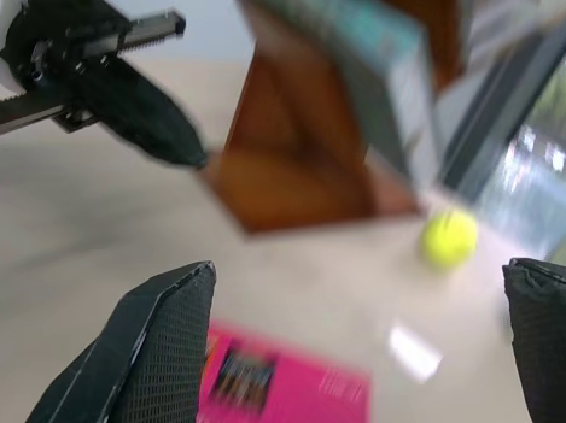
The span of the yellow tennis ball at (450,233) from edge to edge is 5.6 cm.
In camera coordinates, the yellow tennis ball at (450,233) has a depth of 48.6 cm.
